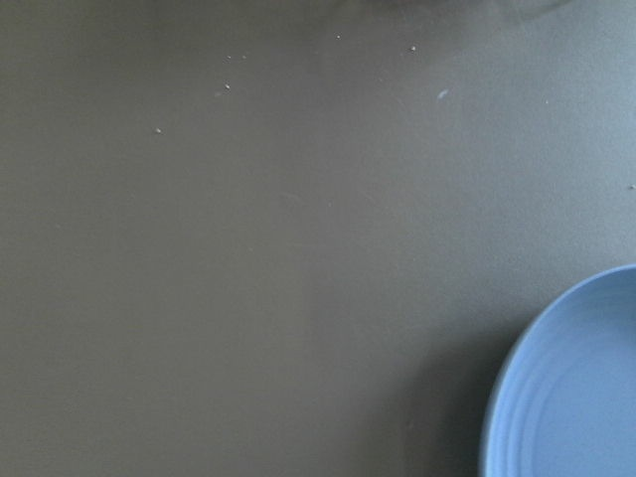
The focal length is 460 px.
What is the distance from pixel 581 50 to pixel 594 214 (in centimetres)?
12.0

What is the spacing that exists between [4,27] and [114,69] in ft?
0.197

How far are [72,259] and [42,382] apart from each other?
0.058m

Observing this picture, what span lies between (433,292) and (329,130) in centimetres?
11.0

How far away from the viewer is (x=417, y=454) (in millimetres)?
238

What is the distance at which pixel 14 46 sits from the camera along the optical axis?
0.242 m

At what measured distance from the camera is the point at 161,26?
262 mm

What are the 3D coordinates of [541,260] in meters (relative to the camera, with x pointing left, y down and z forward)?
(-0.134, 0.012, 0.278)

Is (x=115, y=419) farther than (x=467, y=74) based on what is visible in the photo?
No

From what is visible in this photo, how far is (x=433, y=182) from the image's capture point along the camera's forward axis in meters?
0.275

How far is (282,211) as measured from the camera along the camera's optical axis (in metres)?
0.252

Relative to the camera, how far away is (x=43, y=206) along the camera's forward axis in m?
0.227

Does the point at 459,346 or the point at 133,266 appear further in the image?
the point at 459,346

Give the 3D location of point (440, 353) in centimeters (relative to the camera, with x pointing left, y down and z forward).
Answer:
(-6.7, 6.1, 25.3)

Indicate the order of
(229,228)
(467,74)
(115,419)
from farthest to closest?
(467,74) → (229,228) → (115,419)

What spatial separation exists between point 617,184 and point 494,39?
0.412 feet

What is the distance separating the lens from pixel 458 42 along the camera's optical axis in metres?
0.302

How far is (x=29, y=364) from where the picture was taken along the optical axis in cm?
21.1

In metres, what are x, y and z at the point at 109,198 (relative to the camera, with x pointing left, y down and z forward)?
(0.106, -0.022, 0.235)

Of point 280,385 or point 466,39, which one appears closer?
point 280,385

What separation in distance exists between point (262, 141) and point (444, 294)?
134 millimetres

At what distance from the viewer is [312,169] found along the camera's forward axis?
26.1cm

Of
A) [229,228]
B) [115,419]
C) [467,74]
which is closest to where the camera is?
[115,419]
